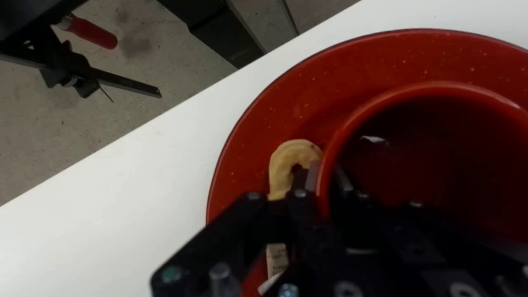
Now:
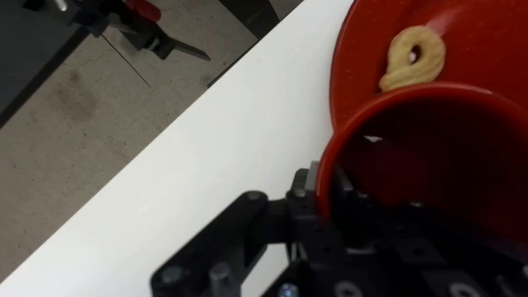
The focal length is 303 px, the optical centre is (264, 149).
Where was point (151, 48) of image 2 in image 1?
[69, 85]
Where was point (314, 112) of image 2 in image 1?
[203, 200]
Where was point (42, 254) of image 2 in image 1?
out of view
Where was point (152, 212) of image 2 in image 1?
[21, 260]
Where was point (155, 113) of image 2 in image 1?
[136, 118]
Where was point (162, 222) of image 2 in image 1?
[29, 274]
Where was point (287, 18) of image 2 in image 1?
[195, 97]
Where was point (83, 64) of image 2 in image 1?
hidden
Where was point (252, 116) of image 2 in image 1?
[141, 188]
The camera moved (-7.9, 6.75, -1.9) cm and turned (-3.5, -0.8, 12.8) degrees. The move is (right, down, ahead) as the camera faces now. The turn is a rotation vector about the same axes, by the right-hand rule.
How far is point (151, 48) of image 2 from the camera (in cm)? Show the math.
Same point in image 1: (69, 85)
Lens distortion: small
With the camera's turn undone = (69, 85) rotated by (3.5, 0.8, -12.8) degrees = (62, 111)
Shift in x = 62 − 151 = -89 px
Pixels from centre = 62 − 264 = -202 px
Depth = (focal length × move right − pixels from centre × move ahead) / shift = (303 × (-7.9) − (-202) × (-1.9)) / (-89) = (-2393.7 − 383.8) / (-89) = -2777.5 / (-89) = 31.2 cm
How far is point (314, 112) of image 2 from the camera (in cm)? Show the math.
Same point in image 1: (203, 200)
Lens distortion: small
With the camera's turn undone = (203, 200) rotated by (3.5, 0.8, -12.8) degrees = (219, 193)
Shift in x = 219 − 314 = -95 px
Pixels from centre = 219 − 264 = -45 px
Depth = (focal length × move right − pixels from centre × move ahead) / shift = (303 × (-7.9) − (-45) × (-1.9)) / (-95) = (-2393.7 − 85.5) / (-95) = -2479.2 / (-95) = 26.1 cm
